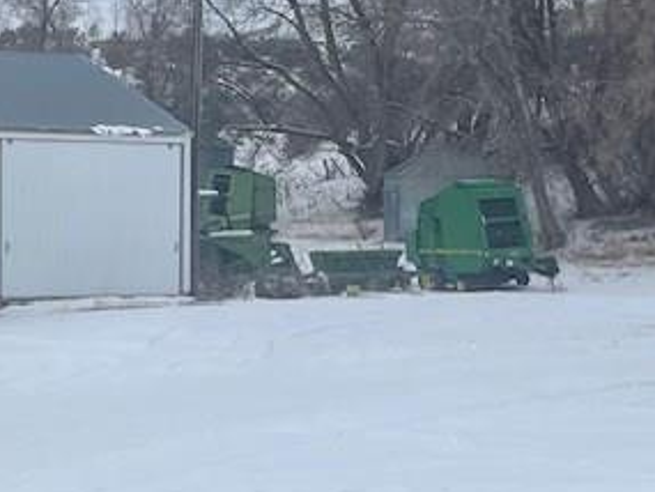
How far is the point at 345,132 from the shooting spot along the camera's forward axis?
74.3m

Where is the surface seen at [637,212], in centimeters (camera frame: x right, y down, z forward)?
(906, -98, 6082)

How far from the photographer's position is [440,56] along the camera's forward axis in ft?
208

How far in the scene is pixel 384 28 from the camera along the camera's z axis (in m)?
70.2

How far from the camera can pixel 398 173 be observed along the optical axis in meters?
65.1

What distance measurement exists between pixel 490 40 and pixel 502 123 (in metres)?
2.58

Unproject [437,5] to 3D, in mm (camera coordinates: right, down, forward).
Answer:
(3295, -7181, 61843)

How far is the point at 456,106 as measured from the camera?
6731cm

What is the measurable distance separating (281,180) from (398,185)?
557 inches

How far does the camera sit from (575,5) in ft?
198

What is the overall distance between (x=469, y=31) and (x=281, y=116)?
1717cm

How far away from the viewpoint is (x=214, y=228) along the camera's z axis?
47151mm

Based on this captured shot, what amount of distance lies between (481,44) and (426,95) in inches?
277

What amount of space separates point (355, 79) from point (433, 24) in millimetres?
11933

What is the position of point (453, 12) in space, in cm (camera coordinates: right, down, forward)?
(372, -688, 6102)

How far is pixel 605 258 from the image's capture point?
54951 mm

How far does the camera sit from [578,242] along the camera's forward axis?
5947 centimetres

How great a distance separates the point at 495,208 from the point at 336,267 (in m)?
4.33
